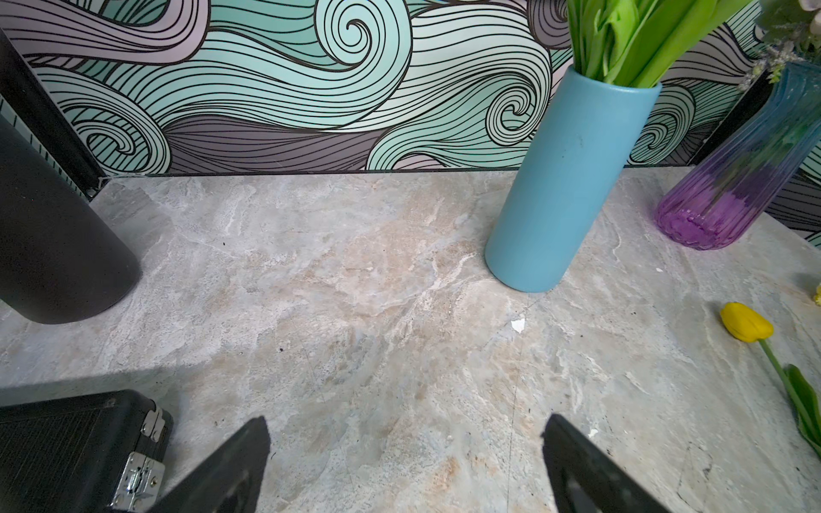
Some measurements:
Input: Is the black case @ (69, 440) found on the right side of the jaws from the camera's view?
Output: Nope.
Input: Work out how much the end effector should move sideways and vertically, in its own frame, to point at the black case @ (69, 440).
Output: 21.1 centimeters left, 8.7 centimeters down.
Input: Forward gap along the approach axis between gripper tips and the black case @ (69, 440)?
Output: Approx. 5.1 centimeters.
